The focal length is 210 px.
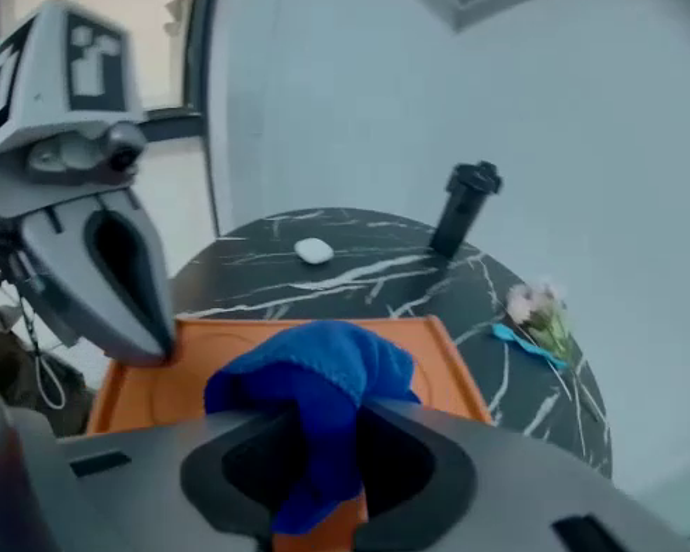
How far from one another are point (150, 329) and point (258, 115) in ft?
2.254

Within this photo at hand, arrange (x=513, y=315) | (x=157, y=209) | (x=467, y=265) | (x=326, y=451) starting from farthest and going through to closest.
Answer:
(x=157, y=209) → (x=467, y=265) → (x=513, y=315) → (x=326, y=451)

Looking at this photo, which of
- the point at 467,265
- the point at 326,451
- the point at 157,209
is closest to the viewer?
the point at 326,451

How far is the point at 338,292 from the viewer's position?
29.4cm

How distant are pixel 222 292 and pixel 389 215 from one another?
19.22 inches

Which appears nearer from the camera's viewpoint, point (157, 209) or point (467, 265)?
point (467, 265)

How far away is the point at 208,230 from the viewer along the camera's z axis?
2.850ft

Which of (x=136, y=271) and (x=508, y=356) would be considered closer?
(x=136, y=271)

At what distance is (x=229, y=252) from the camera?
31.1cm

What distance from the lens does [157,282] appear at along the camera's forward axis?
10.6cm

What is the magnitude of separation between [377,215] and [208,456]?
0.588 metres

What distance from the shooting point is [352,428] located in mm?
84

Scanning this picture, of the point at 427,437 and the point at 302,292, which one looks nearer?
the point at 427,437

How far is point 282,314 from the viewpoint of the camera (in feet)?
0.793

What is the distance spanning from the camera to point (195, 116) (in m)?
0.560

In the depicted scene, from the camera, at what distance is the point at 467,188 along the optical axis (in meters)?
0.384

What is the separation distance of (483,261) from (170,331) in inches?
24.69

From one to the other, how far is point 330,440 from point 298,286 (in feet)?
0.726

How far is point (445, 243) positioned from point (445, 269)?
7.9 centimetres

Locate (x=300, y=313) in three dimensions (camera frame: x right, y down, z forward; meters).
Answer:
(-0.054, 0.045, 0.250)

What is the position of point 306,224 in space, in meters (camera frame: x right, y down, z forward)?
(-0.080, -0.109, 0.437)

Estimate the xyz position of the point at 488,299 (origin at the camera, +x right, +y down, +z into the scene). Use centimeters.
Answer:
(28.4, 4.1, 37.4)

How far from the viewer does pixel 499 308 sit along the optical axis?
35.7cm
